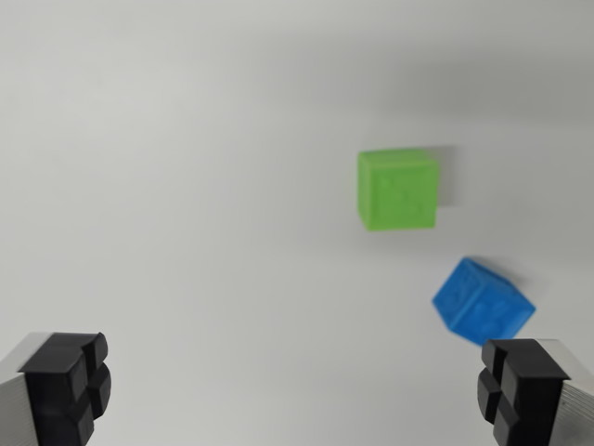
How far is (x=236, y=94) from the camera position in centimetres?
39.4

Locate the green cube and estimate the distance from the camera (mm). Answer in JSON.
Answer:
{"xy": [398, 190], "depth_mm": 370}

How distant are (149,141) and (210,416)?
0.951ft

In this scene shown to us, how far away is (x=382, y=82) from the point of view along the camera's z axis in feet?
1.290

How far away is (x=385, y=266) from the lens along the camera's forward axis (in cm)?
44.6

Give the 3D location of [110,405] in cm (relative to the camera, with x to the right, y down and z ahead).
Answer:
(-19.9, 18.7, 48.8)

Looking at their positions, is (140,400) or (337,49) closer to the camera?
(337,49)

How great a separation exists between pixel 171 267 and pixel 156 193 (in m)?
0.071

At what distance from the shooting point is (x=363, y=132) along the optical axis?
406 millimetres

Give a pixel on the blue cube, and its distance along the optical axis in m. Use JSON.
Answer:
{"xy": [483, 302], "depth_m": 0.405}

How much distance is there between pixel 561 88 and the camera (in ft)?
1.305

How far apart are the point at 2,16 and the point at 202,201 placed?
212 mm

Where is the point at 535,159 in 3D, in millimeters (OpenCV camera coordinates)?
(204, -57, 416)

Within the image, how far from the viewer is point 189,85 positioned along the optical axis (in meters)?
0.391

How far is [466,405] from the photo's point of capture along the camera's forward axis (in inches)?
19.66

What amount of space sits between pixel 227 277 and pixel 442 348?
22.7cm

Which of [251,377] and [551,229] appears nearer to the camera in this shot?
[551,229]

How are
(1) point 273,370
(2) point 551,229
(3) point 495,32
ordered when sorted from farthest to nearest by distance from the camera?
(1) point 273,370 → (2) point 551,229 → (3) point 495,32

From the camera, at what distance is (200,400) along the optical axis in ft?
1.608
